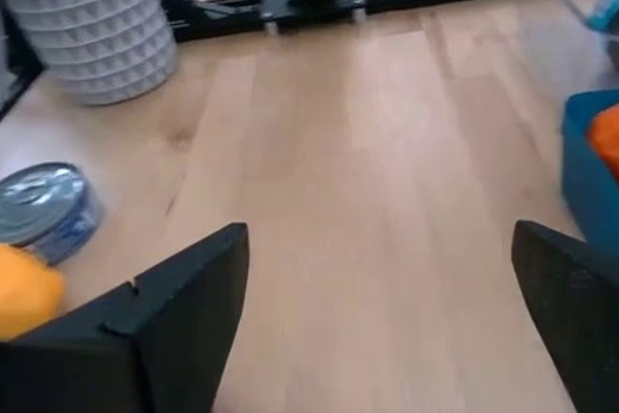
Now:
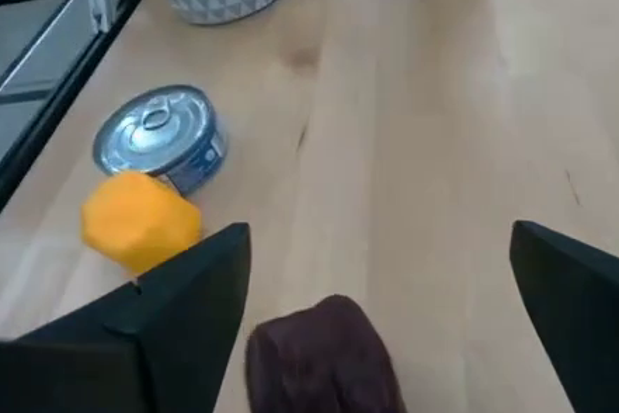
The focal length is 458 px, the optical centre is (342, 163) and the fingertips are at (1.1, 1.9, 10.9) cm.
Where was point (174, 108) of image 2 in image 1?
[48, 184]
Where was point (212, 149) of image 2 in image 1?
[82, 220]
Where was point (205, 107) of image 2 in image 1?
[79, 182]
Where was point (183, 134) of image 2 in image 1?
[53, 207]
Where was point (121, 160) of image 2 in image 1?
out of view
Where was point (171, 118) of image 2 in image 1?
[44, 193]
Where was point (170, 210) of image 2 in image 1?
[29, 277]
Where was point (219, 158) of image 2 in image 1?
[91, 227]
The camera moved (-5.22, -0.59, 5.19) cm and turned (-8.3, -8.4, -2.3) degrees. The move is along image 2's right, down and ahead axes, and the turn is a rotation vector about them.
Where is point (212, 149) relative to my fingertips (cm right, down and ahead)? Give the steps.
Same point in image 1: (82, 220)
Lens distortion: small
Corrected for the turn = (82, 220) rotated by (8.3, 8.4, 2.3) degrees = (165, 143)
Shift in x = 165 - 212 = -47 px
Pixels from centre = 165 - 342 = -177 px
Depth = (focal length * move right - pixels from centre * move ahead) / shift = (458 * (-5.22) - (-177) * 5.19) / (-47) = (-2390.76 - (-918.63)) / (-47) = -1472.13 / (-47) = 31.3 cm
Right of the camera = (x - centre x) * depth / focal length = (212 - 342) * 31.3 / 458 = -8.9 cm
Down from the camera = (y - centre y) * depth / focal length = (149 - 163) * 31.3 / 458 = -1.0 cm
From the fingertips = (right, down, depth) - fingertips = (-8.9, -1.0, 31.3) - (1.1, 1.9, 10.9) = (-10.0, -2.9, 20.4) cm
Would the fingertips close on that exact spot? no
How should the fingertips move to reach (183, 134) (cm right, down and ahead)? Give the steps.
Same point in image 1: (53, 207)
Lens distortion: small
Corrected for the turn = (53, 207) rotated by (8.3, 8.4, 2.3) degrees = (140, 130)
Shift in x = 140 - 183 = -43 px
Pixels from centre = 140 - 342 = -202 px
Depth = (focal length * move right - pixels from centre * move ahead) / shift = (458 * (-5.22) - (-202) * 5.19) / (-43) = (-2390.76 - (-1048.38)) / (-43) = -1342.38 / (-43) = 31.2 cm
Right of the camera = (x - centre x) * depth / focal length = (183 - 342) * 31.2 / 458 = -10.8 cm
Down from the camera = (y - centre y) * depth / focal length = (134 - 163) * 31.2 / 458 = -2.0 cm
From the fingertips = (right, down, depth) - fingertips = (-10.8, -2.0, 31.2) - (1.1, 1.9, 10.9) = (-11.9, -3.9, 20.3) cm
Would the fingertips close on that exact spot? no
